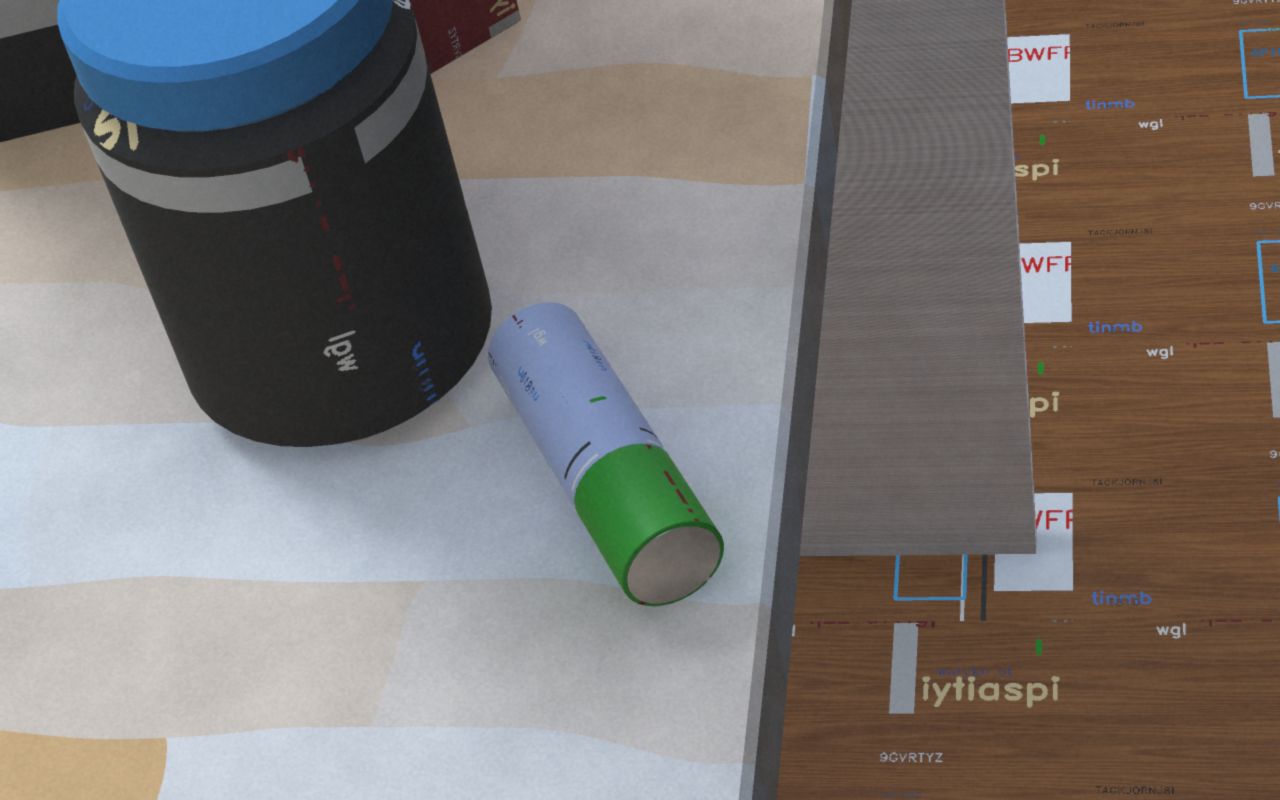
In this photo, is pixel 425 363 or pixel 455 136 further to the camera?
pixel 455 136

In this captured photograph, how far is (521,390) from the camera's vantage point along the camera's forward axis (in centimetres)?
48.3

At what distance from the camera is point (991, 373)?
1.516m

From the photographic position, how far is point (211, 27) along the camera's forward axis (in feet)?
1.442

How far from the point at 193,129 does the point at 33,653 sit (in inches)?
4.40

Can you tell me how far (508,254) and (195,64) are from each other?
0.120 m

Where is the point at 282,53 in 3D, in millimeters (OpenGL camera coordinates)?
(-64, 62, -433)

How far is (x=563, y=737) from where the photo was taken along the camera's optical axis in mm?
442

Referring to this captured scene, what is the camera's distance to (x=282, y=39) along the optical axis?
43.4 centimetres

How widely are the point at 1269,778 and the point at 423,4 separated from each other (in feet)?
3.475

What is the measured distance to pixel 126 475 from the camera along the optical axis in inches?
19.97

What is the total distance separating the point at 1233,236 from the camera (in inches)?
71.57

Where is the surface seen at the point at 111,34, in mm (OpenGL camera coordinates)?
(-96, 67, -443)

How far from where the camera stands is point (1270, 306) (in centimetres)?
176.1

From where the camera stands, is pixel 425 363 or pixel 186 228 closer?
pixel 186 228

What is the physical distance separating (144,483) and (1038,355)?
1319mm

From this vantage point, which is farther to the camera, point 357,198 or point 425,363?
point 425,363

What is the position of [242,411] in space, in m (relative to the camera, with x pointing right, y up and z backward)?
(-0.081, -0.002, -0.494)

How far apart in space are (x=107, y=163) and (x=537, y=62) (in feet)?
0.499

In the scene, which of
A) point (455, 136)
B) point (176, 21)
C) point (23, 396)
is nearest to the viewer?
point (176, 21)

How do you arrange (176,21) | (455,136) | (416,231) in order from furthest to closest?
(455,136)
(416,231)
(176,21)

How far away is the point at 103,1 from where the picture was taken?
17.75 inches

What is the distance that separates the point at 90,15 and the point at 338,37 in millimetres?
48
